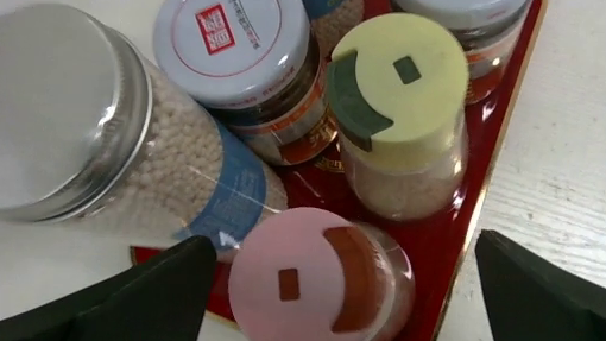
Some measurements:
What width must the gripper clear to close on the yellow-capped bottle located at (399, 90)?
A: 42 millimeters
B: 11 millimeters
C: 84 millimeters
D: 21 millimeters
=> A
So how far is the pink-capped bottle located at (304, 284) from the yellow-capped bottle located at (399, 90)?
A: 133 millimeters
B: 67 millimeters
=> B
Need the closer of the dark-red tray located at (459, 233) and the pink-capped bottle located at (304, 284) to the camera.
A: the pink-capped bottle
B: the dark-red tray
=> A
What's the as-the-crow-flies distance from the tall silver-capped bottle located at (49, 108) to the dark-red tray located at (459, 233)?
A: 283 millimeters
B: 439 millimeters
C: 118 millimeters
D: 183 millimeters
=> D
